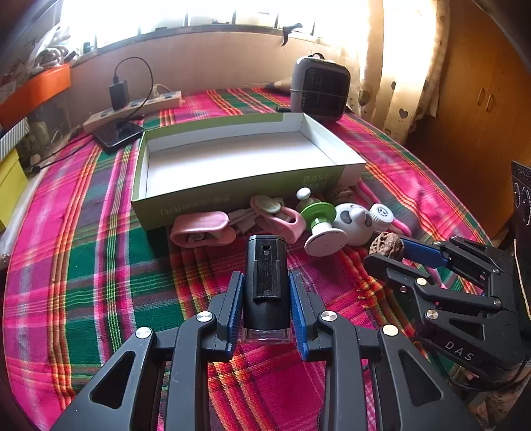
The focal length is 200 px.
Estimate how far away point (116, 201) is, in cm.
17.7
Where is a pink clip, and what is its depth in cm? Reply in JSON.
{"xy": [292, 229], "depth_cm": 15.3}
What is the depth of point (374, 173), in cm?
26.2
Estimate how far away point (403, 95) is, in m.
0.616
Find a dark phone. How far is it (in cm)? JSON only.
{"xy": [116, 133], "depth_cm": 26.4}
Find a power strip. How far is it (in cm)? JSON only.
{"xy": [168, 100], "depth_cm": 35.2}
